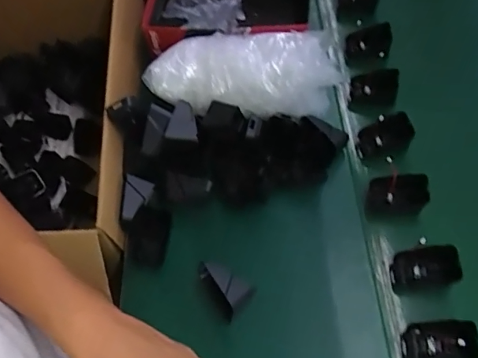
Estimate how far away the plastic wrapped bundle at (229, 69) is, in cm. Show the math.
Edges: (142, 75), (342, 75)
Real span: about 26.7 cm
Span in pixels = 342 - 142 = 200 px
Focal length: about 460 px
Depth = focal length * real span / span in pixels = 460 * 26.7 / 200 = 61.4 cm
